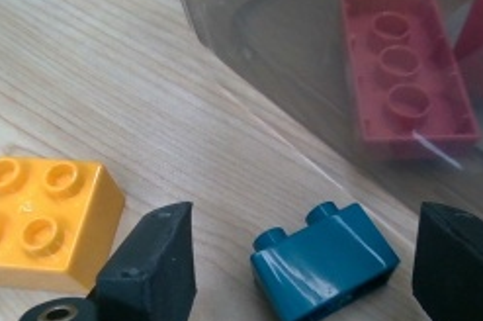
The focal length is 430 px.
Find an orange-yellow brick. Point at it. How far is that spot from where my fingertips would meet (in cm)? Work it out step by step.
Where the fingertips would meet: at (304, 239), depth ≈ 11.2 cm
Orange-yellow brick: at (38, 229), depth ≈ 10.5 cm
Forward = object depth - fingertip depth = 10.5 - 11.2 = -0.7 cm
Right of the fingertips ≈ -6.7 cm
Down from the fingertips ≈ -0.3 cm
Distance = √(forward² + right² + down²) = √((-0.7)² + (-6.7)² + (-0.3)²) = 6.7 cm
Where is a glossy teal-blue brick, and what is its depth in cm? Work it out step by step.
Position in the image: (319, 267)
Edges: (264, 291), (376, 230)
Size in pixels = √((376 - 264)² + (291 - 230)²) = 128 px
Actual size ≈ 2.9 cm
Depth = focal length × actual size / size in pixels = 430 × 2.9 / 128 = 9.7 cm
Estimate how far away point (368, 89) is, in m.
0.127
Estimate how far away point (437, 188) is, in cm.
12.5
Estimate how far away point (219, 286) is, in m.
0.115
